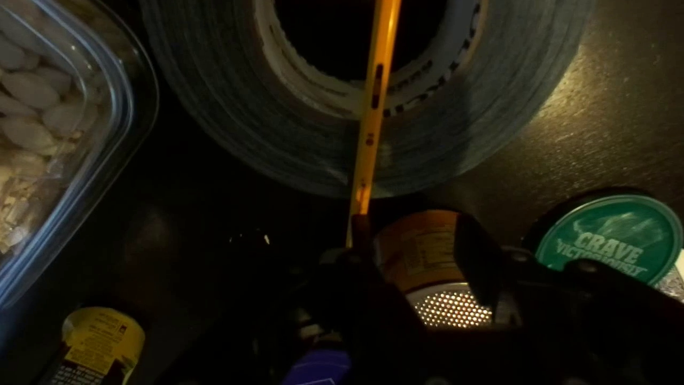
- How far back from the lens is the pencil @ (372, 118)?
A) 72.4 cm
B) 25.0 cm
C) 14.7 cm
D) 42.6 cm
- C)
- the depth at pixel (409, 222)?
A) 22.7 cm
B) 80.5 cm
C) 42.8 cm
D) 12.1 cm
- A)
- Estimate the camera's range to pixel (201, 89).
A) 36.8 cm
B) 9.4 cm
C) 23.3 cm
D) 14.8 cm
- D)
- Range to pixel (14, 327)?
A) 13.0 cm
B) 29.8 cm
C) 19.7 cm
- B)
